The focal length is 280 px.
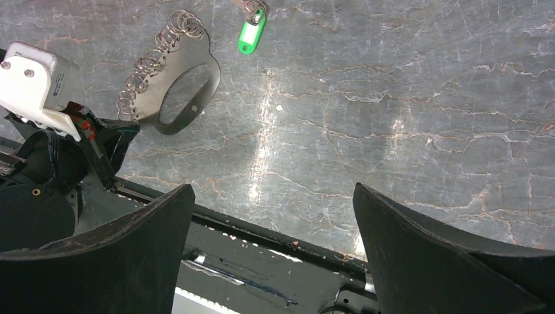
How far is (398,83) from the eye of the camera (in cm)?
27.5

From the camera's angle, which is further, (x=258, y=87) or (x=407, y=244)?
(x=258, y=87)

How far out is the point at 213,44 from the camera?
32.4 cm

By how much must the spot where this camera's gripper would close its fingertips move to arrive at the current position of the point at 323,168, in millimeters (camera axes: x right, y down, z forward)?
(55, -6, 166)

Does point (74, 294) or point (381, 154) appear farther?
point (381, 154)

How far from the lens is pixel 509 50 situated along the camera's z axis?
24.3 cm

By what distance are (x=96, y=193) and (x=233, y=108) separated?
0.885ft

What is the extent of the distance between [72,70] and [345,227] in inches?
11.97

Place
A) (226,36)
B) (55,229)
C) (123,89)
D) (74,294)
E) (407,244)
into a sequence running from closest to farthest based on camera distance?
(74,294)
(407,244)
(55,229)
(226,36)
(123,89)

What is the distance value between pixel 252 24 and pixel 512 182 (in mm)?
302

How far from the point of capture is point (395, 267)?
0.098 m

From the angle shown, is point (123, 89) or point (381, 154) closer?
point (381, 154)

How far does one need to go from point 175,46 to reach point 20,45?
15.7cm

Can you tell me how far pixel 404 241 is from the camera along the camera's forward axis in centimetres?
9.1

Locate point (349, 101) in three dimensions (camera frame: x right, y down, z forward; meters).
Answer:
(0.076, -0.058, 0.293)

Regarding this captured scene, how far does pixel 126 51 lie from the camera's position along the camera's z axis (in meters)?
0.362

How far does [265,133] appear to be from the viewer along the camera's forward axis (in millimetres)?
327

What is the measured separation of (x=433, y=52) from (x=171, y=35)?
287mm

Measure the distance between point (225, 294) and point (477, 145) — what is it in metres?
0.353

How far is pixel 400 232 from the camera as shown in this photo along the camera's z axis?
0.307 ft

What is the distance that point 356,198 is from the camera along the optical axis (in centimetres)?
14.6

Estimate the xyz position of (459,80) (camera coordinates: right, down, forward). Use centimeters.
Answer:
(16.9, -7.2, 25.9)

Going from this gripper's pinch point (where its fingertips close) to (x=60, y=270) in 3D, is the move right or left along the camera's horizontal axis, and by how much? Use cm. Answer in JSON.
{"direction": "left", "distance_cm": 4.2}

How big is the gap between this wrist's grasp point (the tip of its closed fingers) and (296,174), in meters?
0.180

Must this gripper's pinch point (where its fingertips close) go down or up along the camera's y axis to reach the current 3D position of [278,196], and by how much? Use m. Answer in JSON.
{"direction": "down", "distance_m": 0.029}

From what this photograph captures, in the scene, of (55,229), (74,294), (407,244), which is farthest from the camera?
(55,229)

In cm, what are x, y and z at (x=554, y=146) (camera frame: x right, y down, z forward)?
(24.7, -1.0, 24.8)
